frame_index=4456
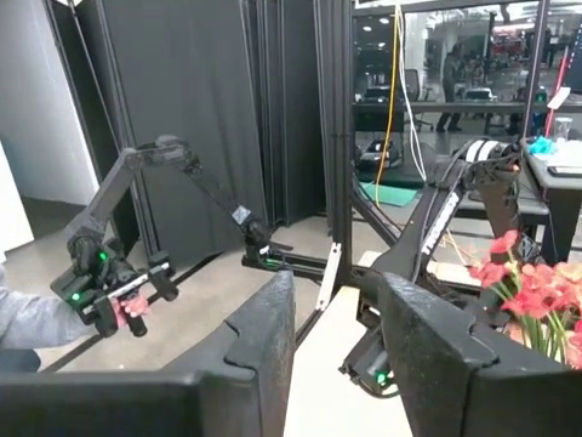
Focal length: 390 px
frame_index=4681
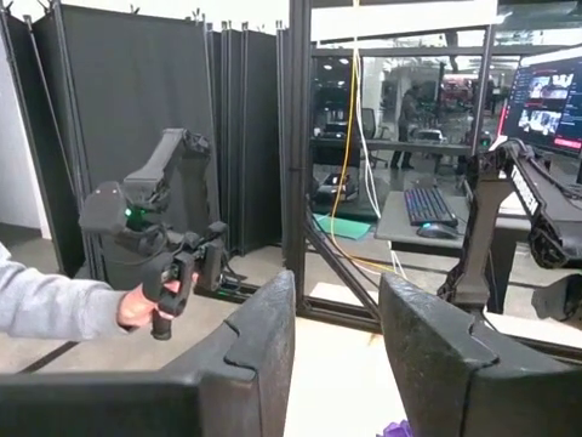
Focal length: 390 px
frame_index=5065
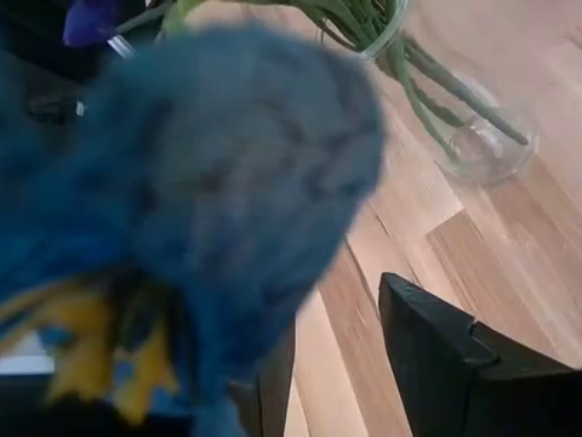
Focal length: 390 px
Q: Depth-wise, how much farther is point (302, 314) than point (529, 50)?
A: 0.09m
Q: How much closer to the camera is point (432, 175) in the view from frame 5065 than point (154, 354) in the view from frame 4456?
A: 1.76m
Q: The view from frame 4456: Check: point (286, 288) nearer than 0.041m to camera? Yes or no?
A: no
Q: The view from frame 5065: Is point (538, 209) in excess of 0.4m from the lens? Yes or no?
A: no
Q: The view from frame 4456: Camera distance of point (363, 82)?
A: 3.59m
